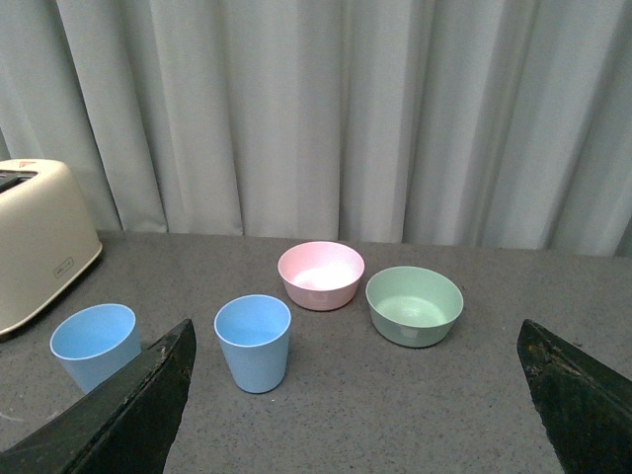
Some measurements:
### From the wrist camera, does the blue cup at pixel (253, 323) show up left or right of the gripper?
left

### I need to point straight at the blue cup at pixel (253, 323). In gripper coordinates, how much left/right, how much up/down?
left 0.078 m, then down 0.225 m

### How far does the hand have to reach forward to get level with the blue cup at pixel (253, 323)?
approximately 0.254 m

